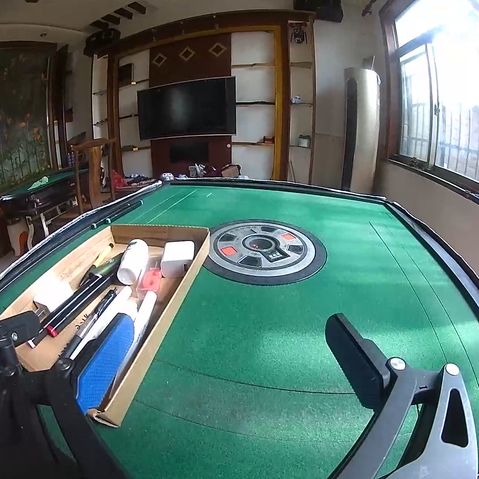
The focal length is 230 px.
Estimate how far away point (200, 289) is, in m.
0.297
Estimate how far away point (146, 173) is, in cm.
281.4
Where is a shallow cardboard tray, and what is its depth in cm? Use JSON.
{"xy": [191, 270], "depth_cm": 27.8}
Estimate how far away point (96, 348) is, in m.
0.074
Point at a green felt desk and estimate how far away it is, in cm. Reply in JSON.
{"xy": [305, 324], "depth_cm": 23.8}
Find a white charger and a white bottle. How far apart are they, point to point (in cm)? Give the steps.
White charger: pixel (177, 258), depth ≈ 30.3 cm
White bottle: pixel (133, 262), depth ≈ 29.3 cm
Offset in the image plane ≈ 6.1 cm
Depth offset = 30.3 − 29.3 = 1.0 cm
Distance = √(offset in the image plane² + depth offset²) = √(6.1² + 1.0²) = 6.2 cm
